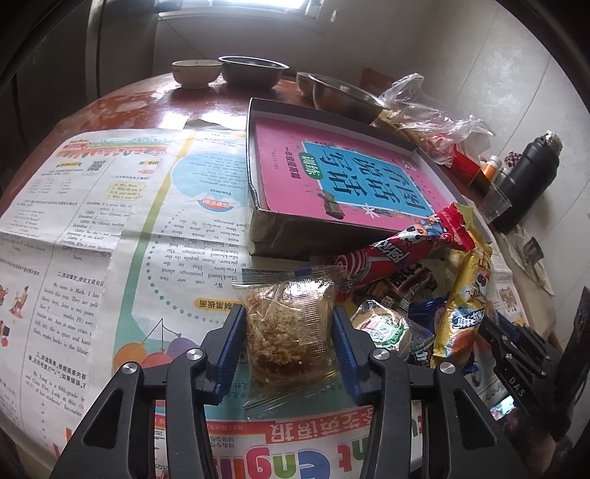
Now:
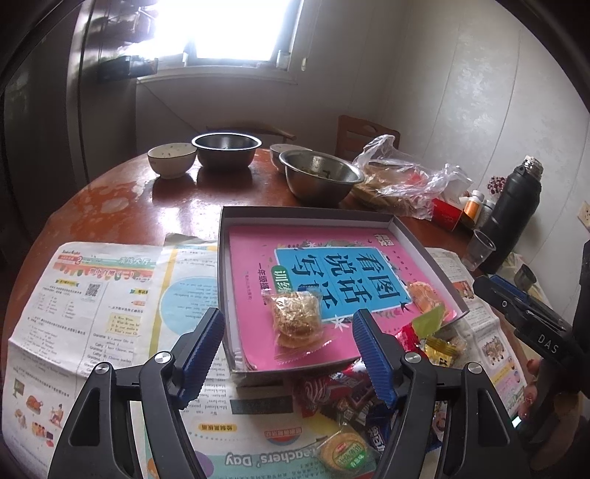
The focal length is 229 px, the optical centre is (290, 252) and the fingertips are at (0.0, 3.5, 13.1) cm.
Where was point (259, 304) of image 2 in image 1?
[285, 174]
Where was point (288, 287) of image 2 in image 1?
[317, 170]
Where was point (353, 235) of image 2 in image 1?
[378, 152]
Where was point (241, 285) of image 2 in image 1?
[267, 158]
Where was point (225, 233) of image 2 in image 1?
[251, 120]
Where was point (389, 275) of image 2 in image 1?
[414, 191]
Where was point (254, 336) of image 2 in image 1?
[280, 196]
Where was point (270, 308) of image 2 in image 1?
[297, 180]
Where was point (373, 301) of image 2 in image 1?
[401, 204]
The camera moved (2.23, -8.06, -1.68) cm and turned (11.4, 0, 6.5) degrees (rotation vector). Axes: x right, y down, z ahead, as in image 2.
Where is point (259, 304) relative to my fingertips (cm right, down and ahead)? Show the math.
Match in image 1: (285, 174)
Lens distortion: small
Corrected for the turn = (285, 174) rotated by (-11.4, 0, -6.5) degrees = (279, 223)
Shift in y = 223 - 304 = -81 px
Pixels from centre = 223 - 252 = -29 px
Depth = (focal length * move down - pixels from centre * move ahead) / shift = (229 * (-8.06) - (-29) * (-1.68)) / (-81) = (-1845.74 - 48.72) / (-81) = -1894.46 / (-81) = 23.4 cm
Right of the camera ≈ -3.3 cm
Down from the camera ≈ 5.5 cm
Offset = (right, down, depth) - fingertips = (-3.3, 5.5, 23.4) - (0.0, 3.5, 13.1) = (-3.3, 2.0, 10.3) cm
Between the fingers? no
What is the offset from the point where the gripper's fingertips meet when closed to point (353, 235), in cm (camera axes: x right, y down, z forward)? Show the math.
Match in image 1: (378, 152)
Lens distortion: too large to triangulate
Depth ≈ 35.9 cm
Right of the camera ≈ 10.2 cm
Down from the camera ≈ -2.7 cm
Offset = (right, down, depth) - fingertips = (10.2, -2.7, 35.9) - (0.0, 3.5, 13.1) = (10.2, -6.2, 22.8) cm
Between the fingers? no
